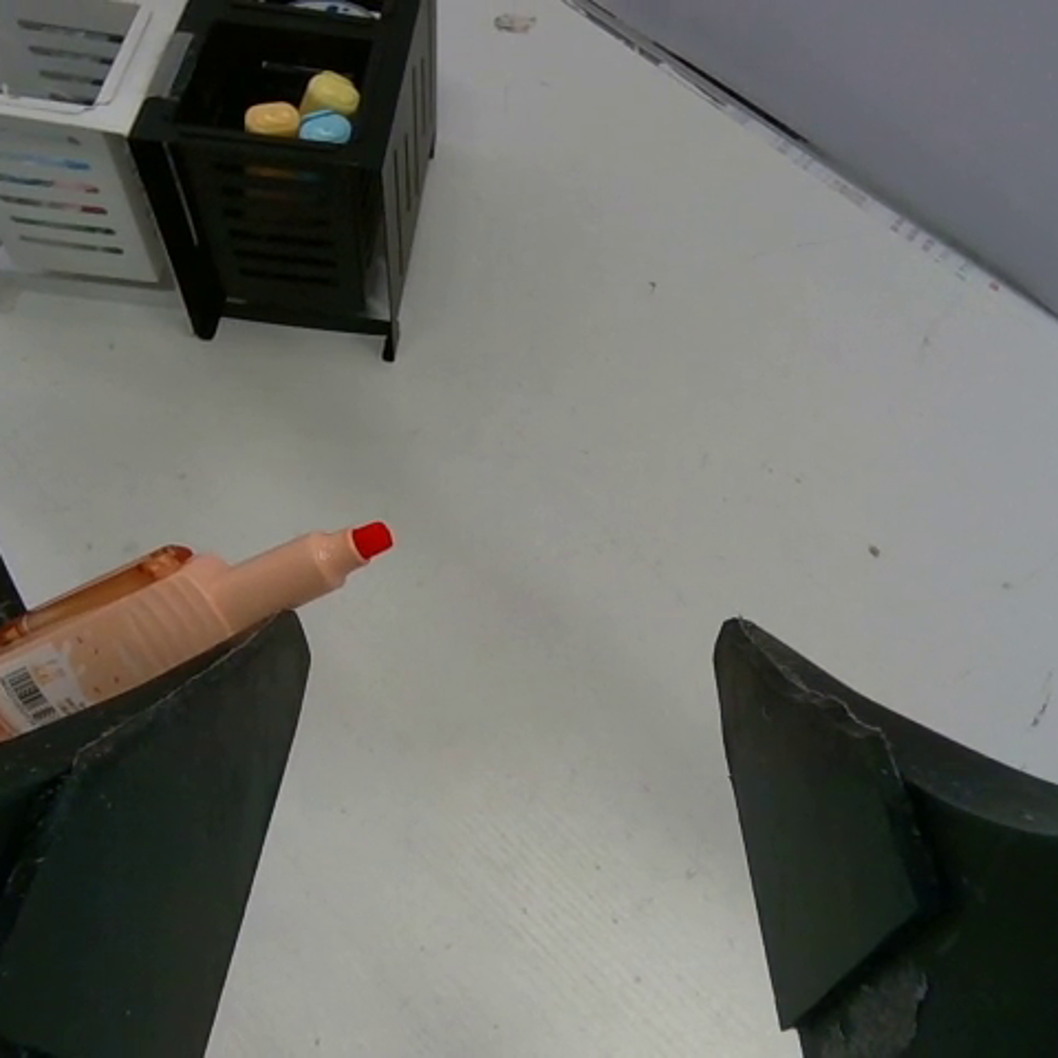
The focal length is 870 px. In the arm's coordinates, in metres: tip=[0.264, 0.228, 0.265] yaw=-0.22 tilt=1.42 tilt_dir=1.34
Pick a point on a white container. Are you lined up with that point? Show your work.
White container: pixel (7, 142)
Where the gripper would land if lowered straight down: (464, 877)
Error right in the picture: about -0.221 m
Error up in the picture: about 0.279 m
Picture right, in the arm's axes = (cos(yaw), sin(yaw)) = (cos(-0.22), sin(-0.22)) = (0.976, -0.218)
Picture up, in the arm's axes = (-sin(yaw), cos(yaw)) = (0.218, 0.976)
Move = error right * picture right + error up * picture up = -0.221 * (0.976, -0.218) + 0.279 * (0.218, 0.976) = (-0.155, 0.320) m
New position = tip + move = (0.264, 0.228) + (-0.155, 0.320) = (0.109, 0.548) m
Distance to move = sqrt((-0.155)^2 + 0.320^2) = 0.356 m
Lined up (within 0.02 m)? 0.356 >= 0.02, so no
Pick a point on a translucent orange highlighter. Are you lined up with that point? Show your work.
Translucent orange highlighter: pixel (159, 611)
Where the gripper would land if lowered straight down: (464, 877)
Error right in the picture: about -0.059 m
Error up in the picture: about 0.001 m
Picture right, in the arm's axes = (cos(yaw), sin(yaw)) = (cos(-0.22), sin(-0.22)) = (0.976, -0.218)
Picture up, in the arm's axes = (-sin(yaw), cos(yaw)) = (0.218, 0.976)
Move = error right * picture right + error up * picture up = -0.059 * (0.976, -0.218) + 0.001 * (0.218, 0.976) = (-0.057, 0.014) m
New position = tip + move = (0.264, 0.228) + (-0.057, 0.014) = (0.207, 0.242) m
Distance to move = sqrt((-0.057)^2 + 0.014^2) = 0.059 m
Lined up (within 0.02 m)? 0.059 >= 0.02, so no
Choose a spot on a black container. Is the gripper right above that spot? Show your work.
Black container: pixel (292, 232)
Where the gripper would land if lowered straight down: (464, 877)
Error right in the picture: about -0.102 m
Error up in the picture: about 0.275 m
Picture right, in the arm's axes = (cos(yaw), sin(yaw)) = (cos(-0.22), sin(-0.22)) = (0.976, -0.218)
Picture up, in the arm's axes = (-sin(yaw), cos(yaw)) = (0.218, 0.976)
Move = error right * picture right + error up * picture up = -0.102 * (0.976, -0.218) + 0.275 * (0.218, 0.976) = (-0.040, 0.291) m
New position = tip + move = (0.264, 0.228) + (-0.040, 0.291) = (0.224, 0.519) m
Distance to move = sqrt((-0.040)^2 + 0.291^2) = 0.294 m
Lined up (within 0.02 m)? 0.294 >= 0.02, so no
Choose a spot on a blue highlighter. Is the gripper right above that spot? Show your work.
Blue highlighter: pixel (320, 126)
Where the gripper would land if lowered straight down: (464, 877)
Error right in the picture: about -0.082 m
Error up in the picture: about 0.282 m
Picture right, in the arm's axes = (cos(yaw), sin(yaw)) = (cos(-0.22), sin(-0.22)) = (0.976, -0.218)
Picture up, in the arm's axes = (-sin(yaw), cos(yaw)) = (0.218, 0.976)
Move = error right * picture right + error up * picture up = -0.082 * (0.976, -0.218) + 0.282 * (0.218, 0.976) = (-0.019, 0.293) m
New position = tip + move = (0.264, 0.228) + (-0.019, 0.293) = (0.245, 0.521) m
Distance to move = sqrt((-0.019)^2 + 0.293^2) = 0.294 m
Lined up (within 0.02 m)? 0.294 >= 0.02, so no
